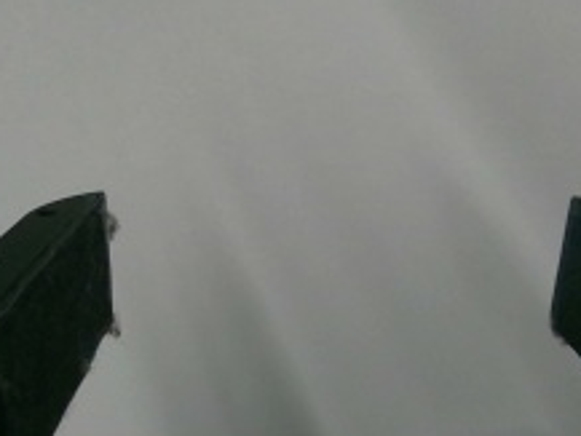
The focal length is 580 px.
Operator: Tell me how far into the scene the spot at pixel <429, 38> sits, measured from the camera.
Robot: Around 22.4 centimeters.
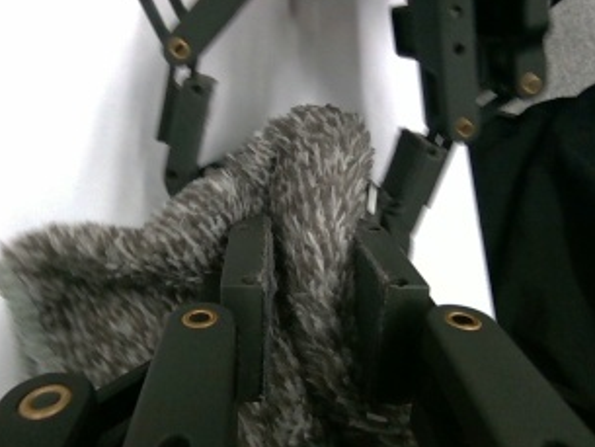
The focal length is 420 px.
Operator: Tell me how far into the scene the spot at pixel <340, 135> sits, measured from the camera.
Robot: Around 9.8 centimeters.
